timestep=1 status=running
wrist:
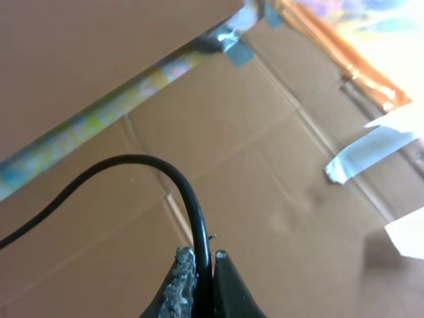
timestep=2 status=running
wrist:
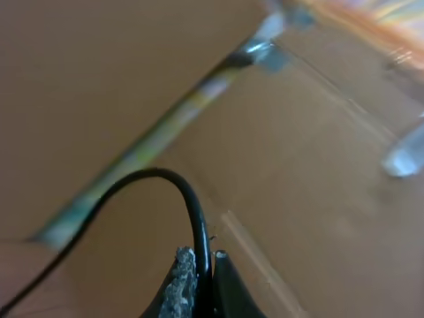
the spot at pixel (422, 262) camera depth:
40.0 cm
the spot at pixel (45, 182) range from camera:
57.0 cm
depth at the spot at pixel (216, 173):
57.2 cm
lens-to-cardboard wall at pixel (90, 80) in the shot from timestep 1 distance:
52.9 cm
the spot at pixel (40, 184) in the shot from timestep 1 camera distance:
61.8 cm
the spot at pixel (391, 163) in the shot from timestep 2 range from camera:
44.8 cm
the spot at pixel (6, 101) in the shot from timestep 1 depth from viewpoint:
47.8 cm
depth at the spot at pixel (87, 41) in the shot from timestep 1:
46.4 cm
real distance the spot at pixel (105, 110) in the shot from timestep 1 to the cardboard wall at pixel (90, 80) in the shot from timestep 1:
10.0 cm
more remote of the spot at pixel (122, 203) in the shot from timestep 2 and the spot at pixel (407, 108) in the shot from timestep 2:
The spot at pixel (122, 203) in the shot from timestep 2
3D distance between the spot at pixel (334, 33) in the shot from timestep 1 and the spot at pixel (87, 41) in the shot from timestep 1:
45.6 cm
